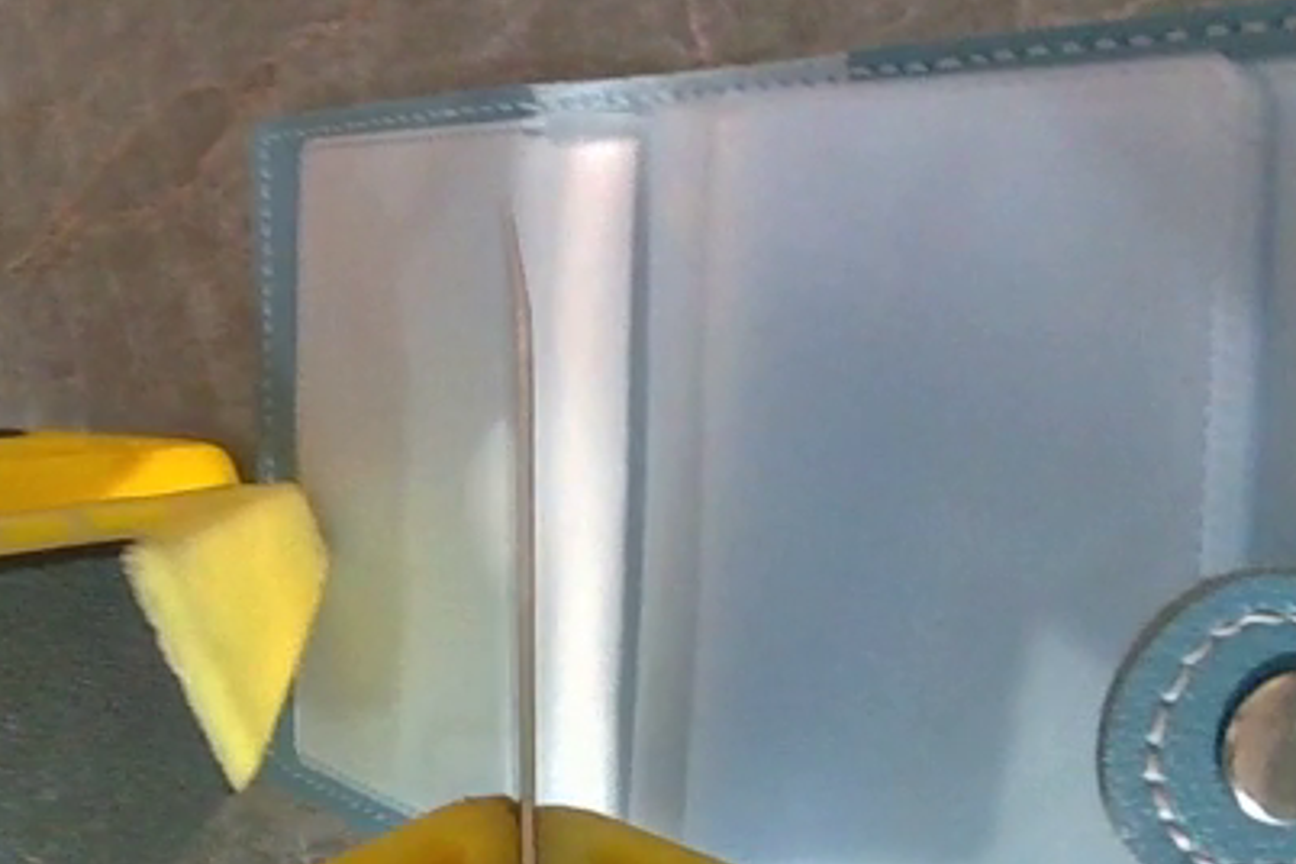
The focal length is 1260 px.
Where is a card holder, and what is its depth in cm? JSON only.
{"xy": [378, 198], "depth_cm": 17.8}
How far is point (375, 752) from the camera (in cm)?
18.0
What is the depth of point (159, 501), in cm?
17.0
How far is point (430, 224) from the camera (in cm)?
16.9
